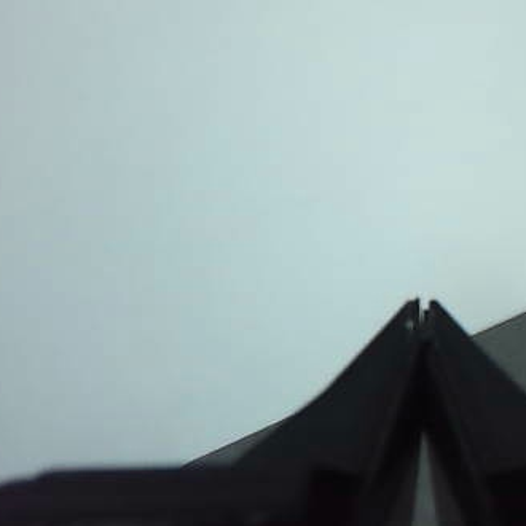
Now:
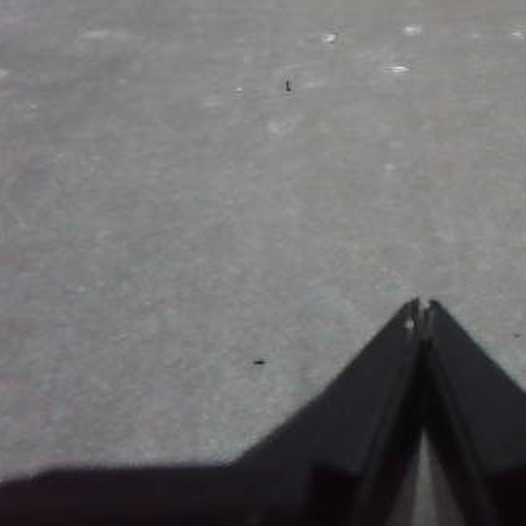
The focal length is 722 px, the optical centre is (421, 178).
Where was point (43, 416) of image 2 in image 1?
out of view
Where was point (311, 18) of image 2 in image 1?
hidden
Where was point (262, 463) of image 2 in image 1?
on the gripper
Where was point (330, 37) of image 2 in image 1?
hidden
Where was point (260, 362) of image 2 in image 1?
out of view
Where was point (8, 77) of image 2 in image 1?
out of view
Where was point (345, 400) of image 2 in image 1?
on the gripper
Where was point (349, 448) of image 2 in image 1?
on the gripper
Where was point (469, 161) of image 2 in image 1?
out of view
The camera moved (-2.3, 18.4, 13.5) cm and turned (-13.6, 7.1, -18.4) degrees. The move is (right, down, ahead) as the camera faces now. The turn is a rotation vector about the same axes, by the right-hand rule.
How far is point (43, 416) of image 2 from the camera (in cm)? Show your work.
In image 1: out of view, so can't triangulate
Estimated depth ≈ 26.1 cm
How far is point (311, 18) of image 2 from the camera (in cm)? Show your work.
In image 1: hidden, so can't triangulate
Estimated depth ≈ 58.1 cm
